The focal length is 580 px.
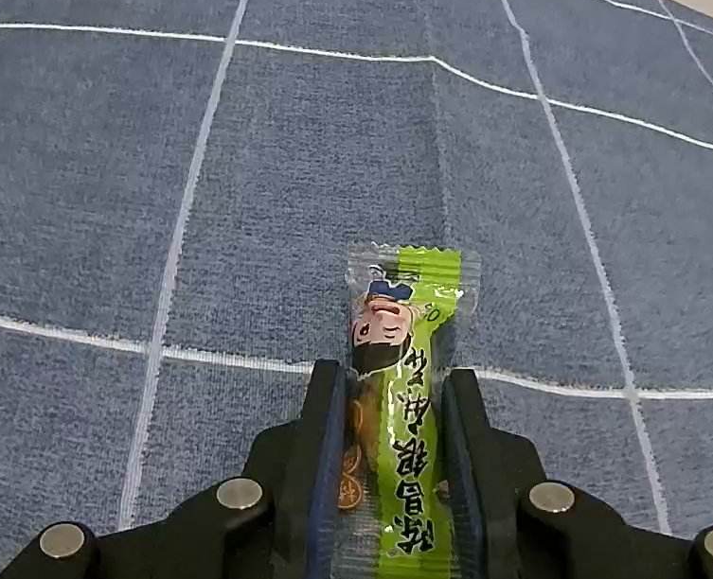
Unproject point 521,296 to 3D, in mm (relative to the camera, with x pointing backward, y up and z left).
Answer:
(-158, -2, -45)

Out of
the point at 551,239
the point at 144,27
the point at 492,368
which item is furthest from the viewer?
the point at 144,27

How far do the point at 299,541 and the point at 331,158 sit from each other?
12.5cm

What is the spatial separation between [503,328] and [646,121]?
140 millimetres

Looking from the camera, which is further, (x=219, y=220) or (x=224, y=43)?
(x=224, y=43)

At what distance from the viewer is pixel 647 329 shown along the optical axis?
16.0 cm

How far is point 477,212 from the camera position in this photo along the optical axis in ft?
0.567

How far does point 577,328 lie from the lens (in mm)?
156

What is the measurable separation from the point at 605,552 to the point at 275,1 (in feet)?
0.750

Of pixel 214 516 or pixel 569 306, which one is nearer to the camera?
pixel 214 516

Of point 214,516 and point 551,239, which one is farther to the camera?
point 551,239

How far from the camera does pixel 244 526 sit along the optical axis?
2.98 inches

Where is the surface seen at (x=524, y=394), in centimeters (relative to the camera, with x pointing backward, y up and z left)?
(-14.0, -2.7, -4.1)

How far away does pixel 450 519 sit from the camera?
10.8cm

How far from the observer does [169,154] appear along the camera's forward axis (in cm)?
16.4

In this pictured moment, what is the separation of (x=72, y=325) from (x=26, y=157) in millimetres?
62

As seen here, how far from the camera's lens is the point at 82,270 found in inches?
5.42

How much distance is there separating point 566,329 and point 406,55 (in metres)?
0.124

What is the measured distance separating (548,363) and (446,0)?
184 mm

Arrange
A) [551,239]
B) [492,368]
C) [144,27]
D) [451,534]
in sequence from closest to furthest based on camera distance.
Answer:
[451,534]
[492,368]
[551,239]
[144,27]

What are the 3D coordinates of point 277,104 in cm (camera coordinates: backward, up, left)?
(-18.5, 6.0, 2.6)

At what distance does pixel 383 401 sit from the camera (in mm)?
115

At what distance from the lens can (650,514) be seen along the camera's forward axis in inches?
4.97
